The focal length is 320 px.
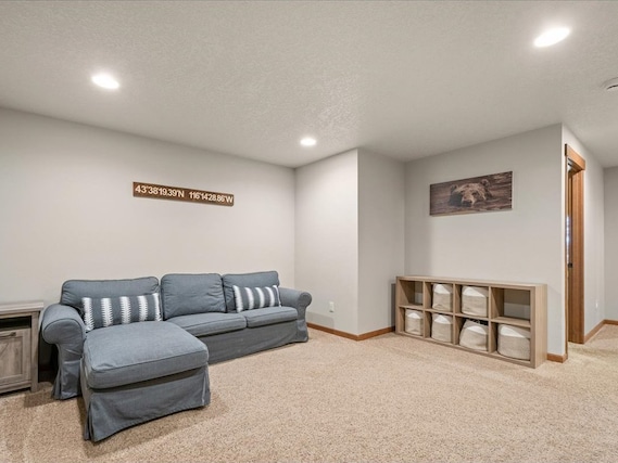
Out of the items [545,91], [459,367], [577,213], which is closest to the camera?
[545,91]

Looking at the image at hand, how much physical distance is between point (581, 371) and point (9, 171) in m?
5.64

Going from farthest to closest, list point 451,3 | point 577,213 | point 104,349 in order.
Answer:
1. point 577,213
2. point 104,349
3. point 451,3

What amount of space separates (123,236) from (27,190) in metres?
0.93

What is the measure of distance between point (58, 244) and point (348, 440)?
314 cm

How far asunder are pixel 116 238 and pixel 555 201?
15.2ft

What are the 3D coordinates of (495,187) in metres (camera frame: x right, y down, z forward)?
(2.18, -0.52, 3.91)

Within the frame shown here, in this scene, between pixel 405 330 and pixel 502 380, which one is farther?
pixel 405 330

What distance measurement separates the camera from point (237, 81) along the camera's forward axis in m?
2.52

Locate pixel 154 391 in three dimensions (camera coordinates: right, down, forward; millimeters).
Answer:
(-1036, 1077, 2135)

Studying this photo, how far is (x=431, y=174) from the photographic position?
15.0ft

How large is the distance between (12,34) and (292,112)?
2.04m

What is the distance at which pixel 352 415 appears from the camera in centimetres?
225

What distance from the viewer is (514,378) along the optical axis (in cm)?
295

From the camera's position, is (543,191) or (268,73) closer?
(268,73)

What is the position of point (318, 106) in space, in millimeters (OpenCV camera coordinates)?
(85, -1151, 3001)

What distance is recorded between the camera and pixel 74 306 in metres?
2.90

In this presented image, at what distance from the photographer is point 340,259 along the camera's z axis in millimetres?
4346

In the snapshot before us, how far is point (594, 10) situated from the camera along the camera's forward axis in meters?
1.82

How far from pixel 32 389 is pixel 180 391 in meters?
1.34

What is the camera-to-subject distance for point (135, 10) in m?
1.75

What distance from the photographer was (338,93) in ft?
9.05
